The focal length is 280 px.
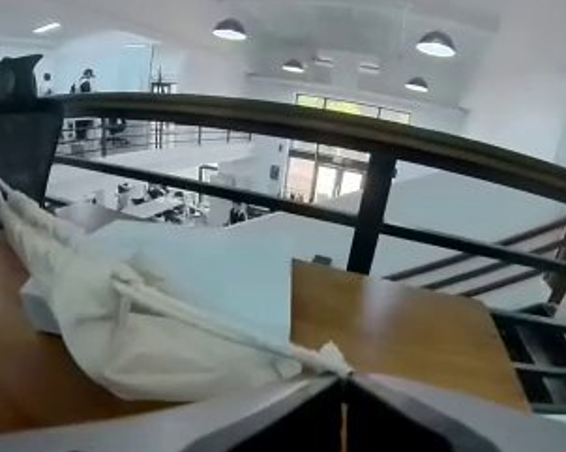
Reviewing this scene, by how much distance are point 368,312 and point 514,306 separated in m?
2.34

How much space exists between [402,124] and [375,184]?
143 mm

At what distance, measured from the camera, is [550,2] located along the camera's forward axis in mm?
1847

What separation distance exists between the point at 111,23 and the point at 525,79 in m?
6.09

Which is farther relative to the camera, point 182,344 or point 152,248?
point 152,248

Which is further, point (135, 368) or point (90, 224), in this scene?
point (90, 224)

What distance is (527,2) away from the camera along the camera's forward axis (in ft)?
7.66

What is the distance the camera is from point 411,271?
82.35 inches

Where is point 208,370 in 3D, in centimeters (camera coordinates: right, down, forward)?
(-6.5, 11.9, 22.3)

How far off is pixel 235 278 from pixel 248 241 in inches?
4.68

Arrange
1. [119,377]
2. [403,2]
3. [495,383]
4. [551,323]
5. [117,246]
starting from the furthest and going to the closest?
[403,2], [551,323], [117,246], [495,383], [119,377]

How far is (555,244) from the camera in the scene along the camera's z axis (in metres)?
1.60

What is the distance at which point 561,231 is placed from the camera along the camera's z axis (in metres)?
1.57

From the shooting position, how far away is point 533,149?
2594 millimetres

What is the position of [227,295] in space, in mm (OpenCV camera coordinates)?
(-62, 76, 312)

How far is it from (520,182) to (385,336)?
1.474ft

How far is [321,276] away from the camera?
1.639 feet

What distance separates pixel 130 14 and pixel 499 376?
565.6 centimetres

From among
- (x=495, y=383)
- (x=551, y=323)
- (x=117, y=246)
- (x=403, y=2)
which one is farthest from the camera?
(x=403, y=2)

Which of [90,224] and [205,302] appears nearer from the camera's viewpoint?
[205,302]

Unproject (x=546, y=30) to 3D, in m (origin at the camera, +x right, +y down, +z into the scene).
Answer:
(2.975, -2.412, 2.050)

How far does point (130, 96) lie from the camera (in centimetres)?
74.8

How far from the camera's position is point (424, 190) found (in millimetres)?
1895
